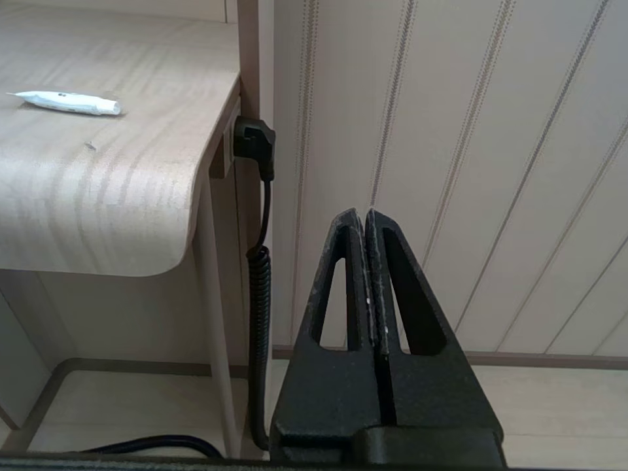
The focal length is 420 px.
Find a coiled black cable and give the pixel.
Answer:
[259,275]

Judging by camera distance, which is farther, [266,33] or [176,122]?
[266,33]

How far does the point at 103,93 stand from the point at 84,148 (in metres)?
0.089

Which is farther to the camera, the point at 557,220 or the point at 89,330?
the point at 89,330

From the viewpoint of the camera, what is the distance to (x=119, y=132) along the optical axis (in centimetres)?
29.6

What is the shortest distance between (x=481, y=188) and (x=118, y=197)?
0.550 m

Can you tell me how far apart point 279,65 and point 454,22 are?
219 mm

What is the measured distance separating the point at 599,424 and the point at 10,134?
1.074 m

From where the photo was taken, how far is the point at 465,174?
63.2cm

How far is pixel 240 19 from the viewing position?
0.359 m

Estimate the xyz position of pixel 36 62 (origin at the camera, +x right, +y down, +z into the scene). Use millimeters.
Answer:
(-253, -158, 388)

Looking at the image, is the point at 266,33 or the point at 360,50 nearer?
the point at 266,33

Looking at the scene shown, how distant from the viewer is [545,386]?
90.3cm

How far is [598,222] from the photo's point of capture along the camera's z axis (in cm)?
68.3

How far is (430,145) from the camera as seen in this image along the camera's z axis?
60.3 cm

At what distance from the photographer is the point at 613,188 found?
638mm

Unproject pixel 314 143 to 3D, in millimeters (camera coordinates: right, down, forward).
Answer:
(2, -133, 608)

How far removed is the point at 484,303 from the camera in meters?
0.823
